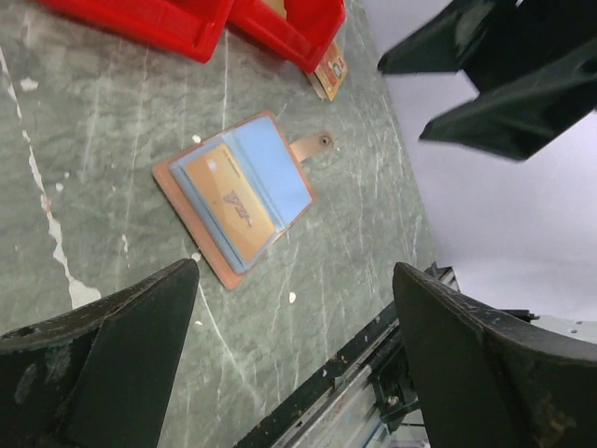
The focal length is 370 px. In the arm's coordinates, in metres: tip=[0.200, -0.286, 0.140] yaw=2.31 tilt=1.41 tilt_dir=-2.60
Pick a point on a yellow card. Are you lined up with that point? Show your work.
Yellow card: at (216, 175)
Going straight down, the gripper lands at: (140, 313)
Gap right in the picture ≈ 0.028 m
Gap up in the picture ≈ 0.107 m
Picture right, in the arm's axes = (cos(yaw), sin(yaw)) = (cos(2.31), sin(2.31)) = (-0.674, 0.739)
Picture up, in the arm's axes = (-sin(yaw), cos(yaw)) = (-0.739, -0.674)
Move = gap right × picture right + gap up × picture up = 0.028 × (-0.674, 0.739) + 0.107 × (-0.739, -0.674) = (-0.098, -0.051) m
New position = tip + move = (0.200, -0.286) + (-0.098, -0.051) = (0.102, -0.337) m
Distance to move = √((-0.098)² + (-0.051)²) = 0.110 m
Lined up (within 0.02 m)? 0.110 ≥ 0.02, so no
